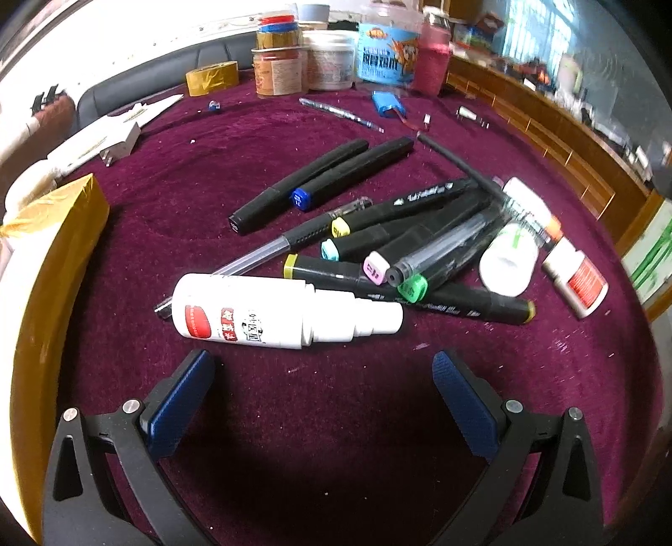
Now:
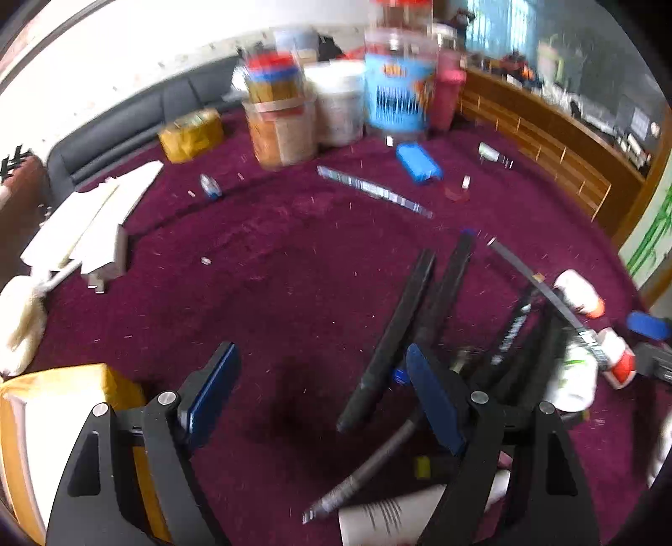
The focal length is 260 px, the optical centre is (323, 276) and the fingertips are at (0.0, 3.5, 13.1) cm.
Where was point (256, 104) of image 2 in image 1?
[260, 50]
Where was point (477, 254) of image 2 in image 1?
[417, 156]
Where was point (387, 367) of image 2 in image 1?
[291, 189]
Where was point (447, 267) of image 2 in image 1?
[376, 148]
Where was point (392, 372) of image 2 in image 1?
[292, 192]
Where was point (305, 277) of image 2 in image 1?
[259, 150]
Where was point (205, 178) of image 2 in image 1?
[213, 102]
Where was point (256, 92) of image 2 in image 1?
[262, 41]
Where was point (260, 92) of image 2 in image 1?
[264, 39]
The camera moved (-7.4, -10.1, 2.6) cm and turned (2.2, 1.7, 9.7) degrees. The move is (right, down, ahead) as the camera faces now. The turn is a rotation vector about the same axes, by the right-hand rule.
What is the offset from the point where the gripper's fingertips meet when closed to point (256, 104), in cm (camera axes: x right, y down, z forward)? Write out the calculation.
Match in image 1: (260, 50)
Lens distortion: too large to triangulate
Estimated depth ≈ 23.4 cm
Right of the camera ≈ -7.4 cm
Down from the camera ≈ -18.9 cm
Offset = (right, down, depth) - fingertips = (-7.4, -18.9, 23.4) - (0.0, 3.5, 13.1) = (-7.4, -22.4, 10.3) cm
Would closing now pinch that exact spot? no
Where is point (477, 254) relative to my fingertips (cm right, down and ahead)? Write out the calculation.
Match in image 1: (417, 156)
Lens distortion: too large to triangulate
Estimated depth ≈ 20.3 cm
Right of the camera ≈ 13.9 cm
Down from the camera ≈ -2.0 cm
Offset = (right, down, depth) - fingertips = (13.9, -2.0, 20.3) - (0.0, 3.5, 13.1) = (13.9, -5.5, 7.2) cm
Would closing now pinch that exact spot? no
